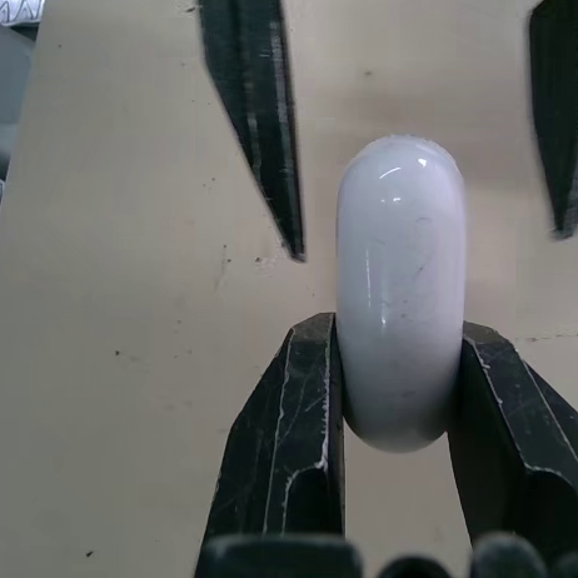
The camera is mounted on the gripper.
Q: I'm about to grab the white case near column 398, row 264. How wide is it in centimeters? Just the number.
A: 2
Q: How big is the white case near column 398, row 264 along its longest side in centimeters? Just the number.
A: 5
